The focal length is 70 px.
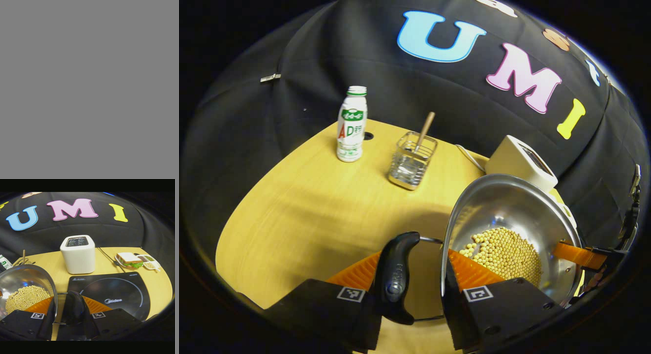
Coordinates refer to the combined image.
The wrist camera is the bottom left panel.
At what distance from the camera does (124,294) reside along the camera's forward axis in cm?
19.6

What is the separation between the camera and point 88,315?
7.2 cm

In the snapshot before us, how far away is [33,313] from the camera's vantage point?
49mm

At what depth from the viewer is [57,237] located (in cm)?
55.1

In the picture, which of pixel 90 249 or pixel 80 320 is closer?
pixel 80 320

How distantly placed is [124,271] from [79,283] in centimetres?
22.5

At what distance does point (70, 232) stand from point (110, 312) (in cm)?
62.0

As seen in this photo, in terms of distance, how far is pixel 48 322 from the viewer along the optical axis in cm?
4.8

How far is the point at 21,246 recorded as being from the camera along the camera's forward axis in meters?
0.49

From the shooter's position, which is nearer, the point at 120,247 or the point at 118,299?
the point at 118,299

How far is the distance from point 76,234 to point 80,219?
0.16 m

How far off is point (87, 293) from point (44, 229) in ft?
2.06

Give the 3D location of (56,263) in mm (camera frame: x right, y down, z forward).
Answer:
(-187, -27, 430)

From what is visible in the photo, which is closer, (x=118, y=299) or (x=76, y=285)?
(x=118, y=299)

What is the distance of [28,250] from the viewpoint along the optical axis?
0.56 m

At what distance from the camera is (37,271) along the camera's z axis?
0.15 meters

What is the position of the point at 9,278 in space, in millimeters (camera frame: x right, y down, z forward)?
(-254, 41, 132)

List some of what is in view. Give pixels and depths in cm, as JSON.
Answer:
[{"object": "induction cooktop", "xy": [113, 295], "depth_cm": 19.6}]
